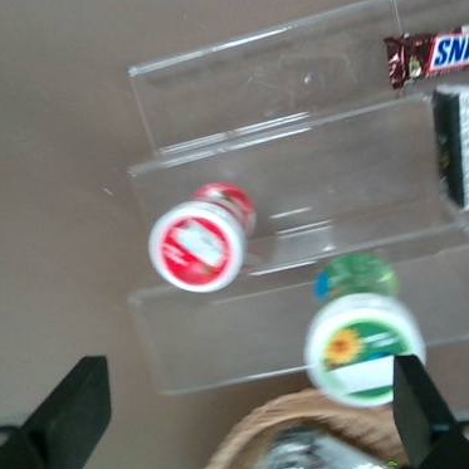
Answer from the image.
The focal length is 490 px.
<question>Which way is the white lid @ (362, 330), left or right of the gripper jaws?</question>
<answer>Right, as far as I can tell.</answer>
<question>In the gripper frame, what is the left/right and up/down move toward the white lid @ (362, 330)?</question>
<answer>It's 4.7 cm right and 2.3 cm down in the gripper's frame.</answer>
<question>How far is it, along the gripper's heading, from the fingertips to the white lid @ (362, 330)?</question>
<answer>Approx. 7.6 cm.</answer>
